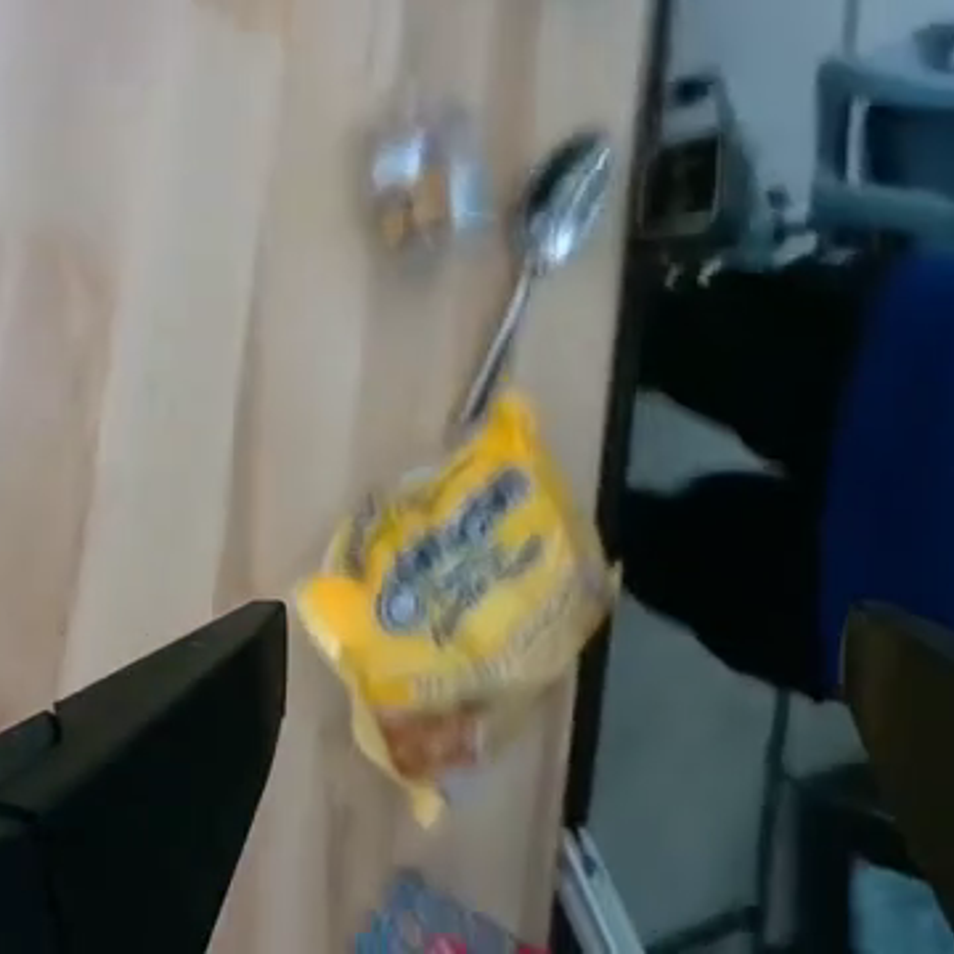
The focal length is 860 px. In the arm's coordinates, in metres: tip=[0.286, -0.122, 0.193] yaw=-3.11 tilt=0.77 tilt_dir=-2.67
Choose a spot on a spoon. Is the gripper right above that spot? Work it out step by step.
Spoon: pixel (560, 202)
Spot straight below the gripper: (88, 523)
Gap right in the picture: about 0.189 m
Gap up in the picture: about 0.128 m
Picture right, in the arm's axes = (cos(yaw), sin(yaw)) = (cos(-3.11), sin(-3.11)) = (-1.000, -0.032)
Picture up, in the arm's axes = (-sin(yaw), cos(yaw)) = (0.032, -1.000)
Move = gap right * picture right + gap up * picture up = 0.189 * (-1.000, -0.032) + 0.128 * (0.032, -1.000) = (-0.185, -0.134) m
Target = tip + move = (0.286, -0.122) + (-0.185, -0.134) = (0.101, -0.256) m
Length of the move = sqrt((-0.185)^2 + (-0.134)^2) = 0.228 m
Lined up (within 0.02 m)? 0.228 >= 0.02, so no
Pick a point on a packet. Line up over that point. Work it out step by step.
Packet: pixel (454, 600)
Spot straight below the gripper: (88, 523)
Gap right in the picture: about 0.110 m
Gap up in the picture: about -0.031 m
Picture right, in the arm's axes = (cos(yaw), sin(yaw)) = (cos(-3.11), sin(-3.11)) = (-1.000, -0.032)
Picture up, in the arm's axes = (-sin(yaw), cos(yaw)) = (0.032, -1.000)
Move = gap right * picture right + gap up * picture up = 0.110 * (-1.000, -0.032) + (-0.031) * (0.032, -1.000) = (-0.111, 0.027) m
Target = tip + move = (0.286, -0.122) + (-0.111, 0.027) = (0.175, -0.095) m
Length of the move = sqrt((-0.111)^2 + 0.027^2) = 0.114 m
Lined up before moving (within 0.02 m)? 0.114 >= 0.02, so no
